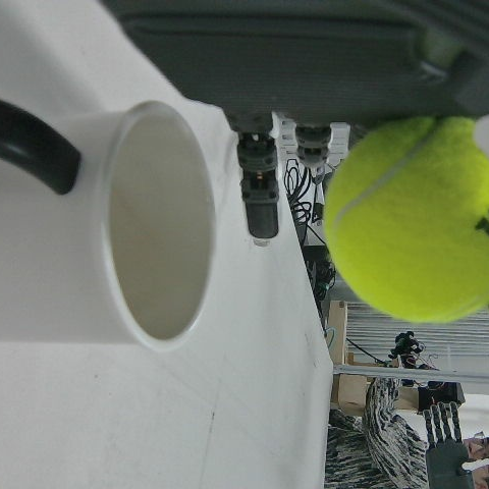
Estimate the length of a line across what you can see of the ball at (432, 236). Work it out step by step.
Actual size ≈ 6.4 cm
Opposite edges: (365, 136), (481, 309)
Size in the image = sqrt((481 - 365)^2 + (309 - 136)^2) = 208 px
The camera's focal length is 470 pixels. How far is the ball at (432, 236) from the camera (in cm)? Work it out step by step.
Depth = focal length * actual size / size in the image = 470 * 6.4 / 208 = 14.5 cm
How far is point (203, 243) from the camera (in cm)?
23.1
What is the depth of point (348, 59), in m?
0.084
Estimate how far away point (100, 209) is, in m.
0.150
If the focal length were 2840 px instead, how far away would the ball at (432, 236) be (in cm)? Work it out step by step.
Depth = focal length * actual size / size in the image = 2840 * 6.4 / 208 = 87.4 cm
